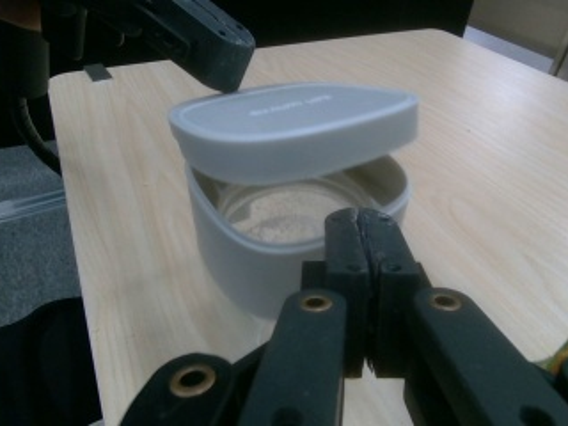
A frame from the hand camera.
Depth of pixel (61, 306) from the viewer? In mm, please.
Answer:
About 345mm.
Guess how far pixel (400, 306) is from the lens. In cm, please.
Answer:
Estimated at 7.4cm.
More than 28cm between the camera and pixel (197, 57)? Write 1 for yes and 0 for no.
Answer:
0
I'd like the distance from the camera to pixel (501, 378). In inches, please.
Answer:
It's about 1.9in away.
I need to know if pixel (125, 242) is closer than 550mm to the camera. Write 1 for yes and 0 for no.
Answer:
1
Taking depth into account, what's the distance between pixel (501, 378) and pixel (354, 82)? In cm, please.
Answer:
Best guess: 44.0cm.
